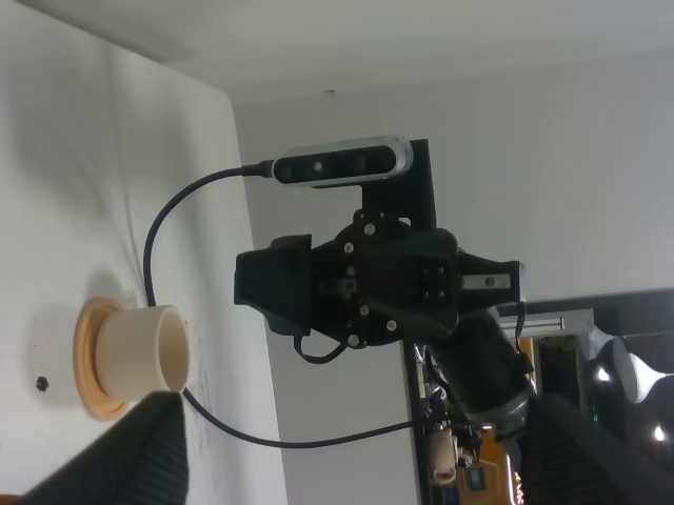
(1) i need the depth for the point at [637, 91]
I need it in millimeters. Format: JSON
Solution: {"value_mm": 784}
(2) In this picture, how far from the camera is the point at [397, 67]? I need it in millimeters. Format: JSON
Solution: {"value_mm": 718}
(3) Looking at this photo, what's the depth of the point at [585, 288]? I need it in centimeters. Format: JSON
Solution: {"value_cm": 81.2}
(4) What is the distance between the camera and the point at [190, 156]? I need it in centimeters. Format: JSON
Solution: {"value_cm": 61.5}
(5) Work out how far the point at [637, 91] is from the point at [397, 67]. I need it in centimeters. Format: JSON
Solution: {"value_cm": 30.4}
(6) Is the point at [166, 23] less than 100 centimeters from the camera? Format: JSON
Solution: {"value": true}
